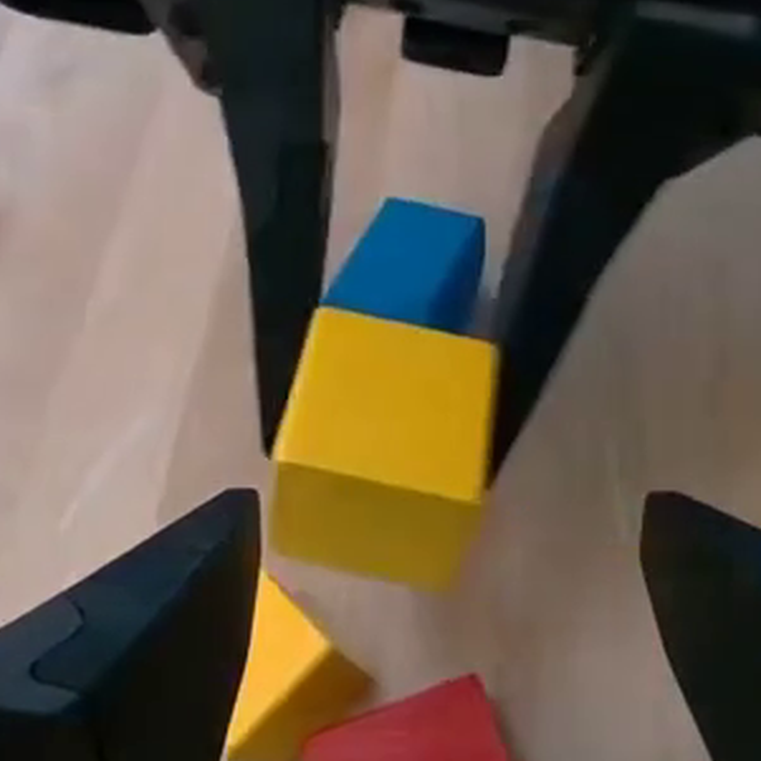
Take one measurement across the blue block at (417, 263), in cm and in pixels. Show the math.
Real span ~ 3.5 cm
Endpoints: (352, 250), (481, 276)
Span in pixels = sqrt((481 - 352)**2 + (276 - 250)**2) = 132 px
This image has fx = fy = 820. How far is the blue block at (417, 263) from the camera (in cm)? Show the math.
Distance from the camera = focal length * real span / span in pixels = 820 * 3.5 / 132 = 21.7 cm
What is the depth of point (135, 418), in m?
0.239
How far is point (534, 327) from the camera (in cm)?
13.2
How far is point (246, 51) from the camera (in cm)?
12.0
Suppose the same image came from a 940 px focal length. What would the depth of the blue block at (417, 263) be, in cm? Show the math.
Distance from the camera = focal length * real span / span in pixels = 940 * 3.5 / 132 = 24.9 cm
